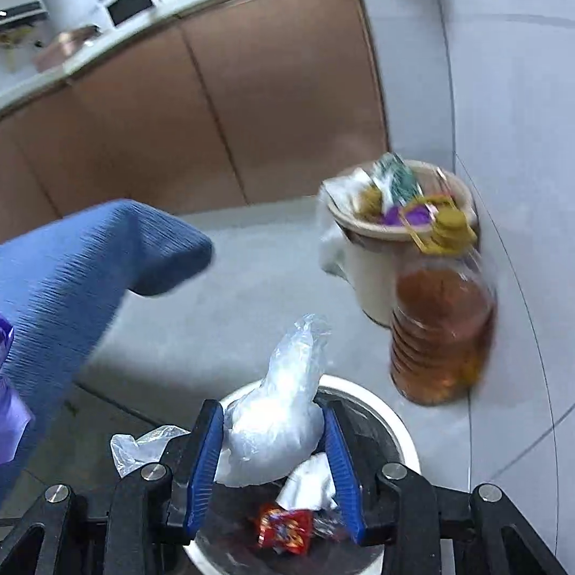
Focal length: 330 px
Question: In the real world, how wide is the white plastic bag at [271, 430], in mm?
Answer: Roughly 29mm.

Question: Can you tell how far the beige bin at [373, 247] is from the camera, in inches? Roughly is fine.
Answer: Roughly 20in.

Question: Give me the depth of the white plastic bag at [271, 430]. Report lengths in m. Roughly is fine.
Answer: Roughly 0.11m.

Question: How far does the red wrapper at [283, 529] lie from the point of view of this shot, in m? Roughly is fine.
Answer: Roughly 0.37m.

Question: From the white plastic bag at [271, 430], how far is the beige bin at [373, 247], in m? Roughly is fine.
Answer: Roughly 0.47m.

